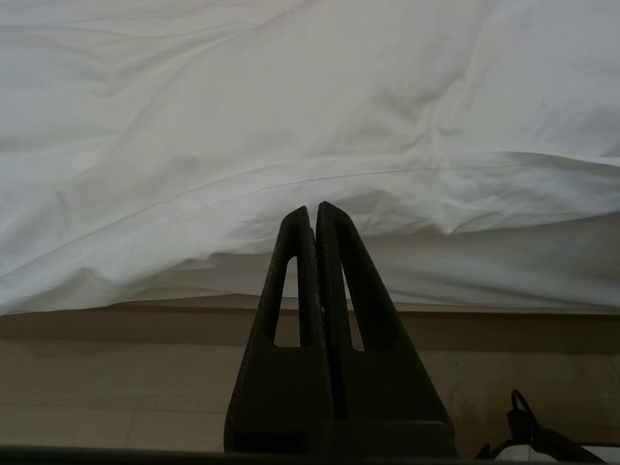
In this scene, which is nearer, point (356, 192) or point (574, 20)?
point (356, 192)

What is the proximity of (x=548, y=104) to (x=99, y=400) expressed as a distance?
0.89 meters

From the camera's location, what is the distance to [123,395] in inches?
32.51

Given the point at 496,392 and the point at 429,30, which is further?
the point at 496,392

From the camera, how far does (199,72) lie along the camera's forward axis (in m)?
0.31

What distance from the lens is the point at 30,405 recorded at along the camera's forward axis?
807 millimetres

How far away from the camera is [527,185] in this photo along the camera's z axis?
334 millimetres

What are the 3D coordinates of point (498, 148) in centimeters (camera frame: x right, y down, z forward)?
(13.9, -6.2, 32.6)

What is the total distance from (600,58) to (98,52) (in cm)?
42.1

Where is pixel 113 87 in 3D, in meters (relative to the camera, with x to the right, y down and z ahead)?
(-0.177, -0.131, 0.367)

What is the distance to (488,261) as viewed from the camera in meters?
0.47

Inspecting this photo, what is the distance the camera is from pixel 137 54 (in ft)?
1.26

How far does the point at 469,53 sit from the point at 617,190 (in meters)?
0.15

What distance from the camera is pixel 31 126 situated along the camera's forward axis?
1.144ft

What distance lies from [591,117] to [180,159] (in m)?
0.30

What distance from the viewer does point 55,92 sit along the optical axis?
359 millimetres

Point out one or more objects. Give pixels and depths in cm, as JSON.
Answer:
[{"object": "floor", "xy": [24, 387], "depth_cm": 83.1}]

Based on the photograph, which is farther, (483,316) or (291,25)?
(483,316)
